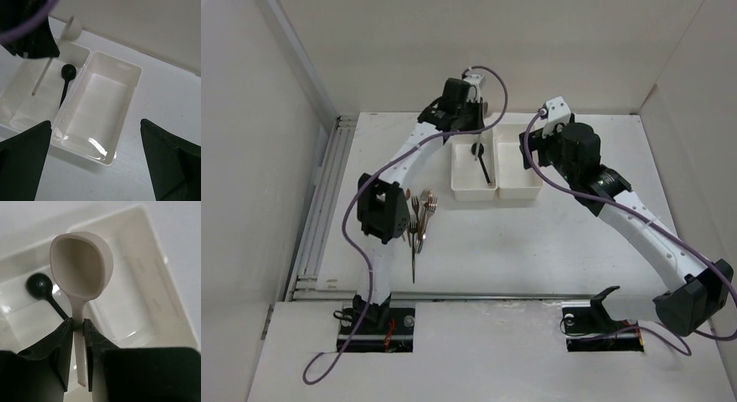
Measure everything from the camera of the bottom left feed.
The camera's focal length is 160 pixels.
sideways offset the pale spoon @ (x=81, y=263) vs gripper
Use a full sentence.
Measured left/right from the fingertips, the pale spoon @ (x=81, y=263) sits 0.005 meters right.

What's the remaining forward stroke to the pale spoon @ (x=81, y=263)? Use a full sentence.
Looking down the gripper's axis, the fingertips are behind the pale spoon @ (x=81, y=263) by 0.019 meters.

